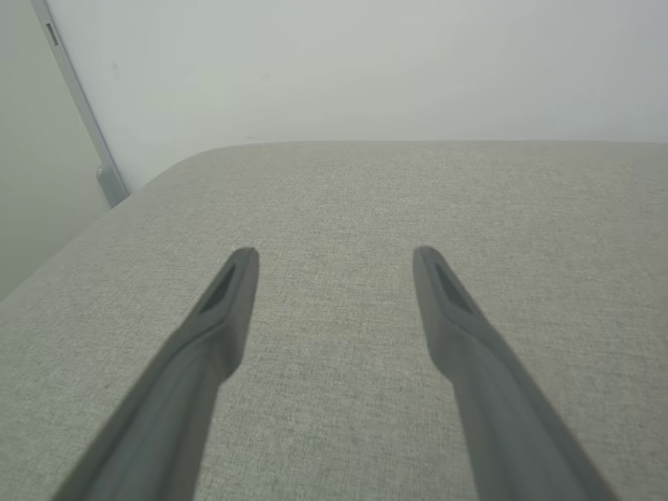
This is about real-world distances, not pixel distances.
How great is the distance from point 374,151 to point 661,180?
0.935 ft

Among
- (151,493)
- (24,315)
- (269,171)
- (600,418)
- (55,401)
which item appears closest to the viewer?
(151,493)

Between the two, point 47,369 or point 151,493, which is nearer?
point 151,493

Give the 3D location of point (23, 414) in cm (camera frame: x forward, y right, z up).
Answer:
(23.0, -18.1, -9.6)

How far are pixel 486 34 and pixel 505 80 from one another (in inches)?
2.96

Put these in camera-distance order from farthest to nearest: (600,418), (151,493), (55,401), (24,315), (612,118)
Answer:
(612,118)
(24,315)
(55,401)
(600,418)
(151,493)

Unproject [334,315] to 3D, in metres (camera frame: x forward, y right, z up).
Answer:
(0.248, 0.000, -0.041)

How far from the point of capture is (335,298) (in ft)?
0.848

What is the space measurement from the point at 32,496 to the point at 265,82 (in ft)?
2.121

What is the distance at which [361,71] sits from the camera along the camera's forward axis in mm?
627

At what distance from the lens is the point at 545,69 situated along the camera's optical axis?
0.556 metres

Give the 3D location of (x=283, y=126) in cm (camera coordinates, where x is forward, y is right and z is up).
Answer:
(72.8, -9.4, 23.4)

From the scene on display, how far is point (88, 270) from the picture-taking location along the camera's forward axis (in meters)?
0.338

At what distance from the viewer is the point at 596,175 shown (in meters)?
0.344

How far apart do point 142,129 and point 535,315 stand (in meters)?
0.842

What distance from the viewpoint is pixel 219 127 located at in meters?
0.766

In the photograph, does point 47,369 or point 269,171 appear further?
point 269,171

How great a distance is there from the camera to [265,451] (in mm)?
193

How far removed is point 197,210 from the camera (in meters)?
0.389

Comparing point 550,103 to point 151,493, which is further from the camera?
point 550,103

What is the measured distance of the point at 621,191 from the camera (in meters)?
0.315

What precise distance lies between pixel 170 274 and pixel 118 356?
0.074 metres

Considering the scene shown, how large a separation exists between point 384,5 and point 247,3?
22.2 cm
